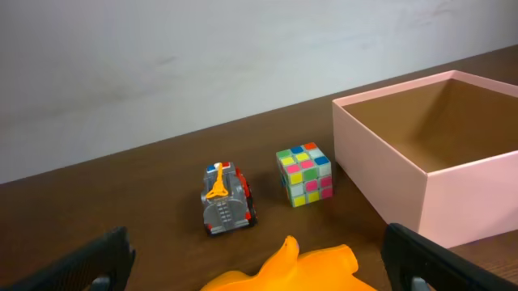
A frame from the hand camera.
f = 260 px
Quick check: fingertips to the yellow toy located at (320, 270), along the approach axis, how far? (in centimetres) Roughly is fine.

8 centimetres

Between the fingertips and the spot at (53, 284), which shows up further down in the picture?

the spot at (53, 284)

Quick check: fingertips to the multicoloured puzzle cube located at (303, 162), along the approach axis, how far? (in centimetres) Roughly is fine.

22 centimetres

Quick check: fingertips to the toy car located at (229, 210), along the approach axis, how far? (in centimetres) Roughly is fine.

16 centimetres

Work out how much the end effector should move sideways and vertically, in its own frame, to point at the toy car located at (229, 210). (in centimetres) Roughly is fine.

left 3 centimetres / down 12 centimetres

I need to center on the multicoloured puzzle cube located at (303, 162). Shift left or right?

right

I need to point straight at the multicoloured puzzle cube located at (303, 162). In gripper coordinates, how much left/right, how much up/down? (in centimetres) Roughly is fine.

right 6 centimetres / down 9 centimetres

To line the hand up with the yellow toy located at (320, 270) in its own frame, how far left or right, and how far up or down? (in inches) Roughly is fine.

right 2 inches / down 4 inches

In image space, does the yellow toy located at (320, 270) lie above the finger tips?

no

